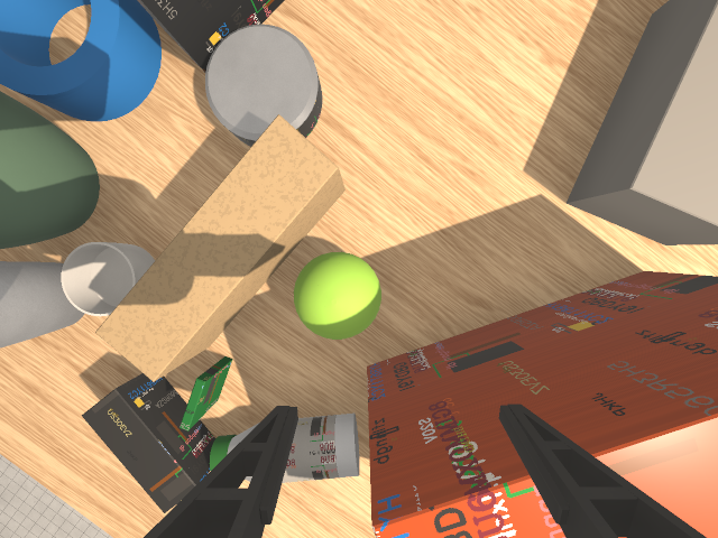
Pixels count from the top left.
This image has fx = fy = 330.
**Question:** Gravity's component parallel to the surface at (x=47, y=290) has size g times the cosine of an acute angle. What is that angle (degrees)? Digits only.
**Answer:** 3

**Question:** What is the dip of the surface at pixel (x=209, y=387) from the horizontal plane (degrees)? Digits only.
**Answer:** 90

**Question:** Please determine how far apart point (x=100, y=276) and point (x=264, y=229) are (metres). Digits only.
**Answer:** 0.181

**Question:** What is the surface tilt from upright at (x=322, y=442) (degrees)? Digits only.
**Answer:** 52

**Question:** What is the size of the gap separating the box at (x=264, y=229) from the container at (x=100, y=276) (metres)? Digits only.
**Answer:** 0.016

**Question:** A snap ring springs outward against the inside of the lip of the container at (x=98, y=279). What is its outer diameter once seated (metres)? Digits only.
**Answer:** 0.054

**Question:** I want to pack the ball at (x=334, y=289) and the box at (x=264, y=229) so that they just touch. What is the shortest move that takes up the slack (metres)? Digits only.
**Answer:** 0.020

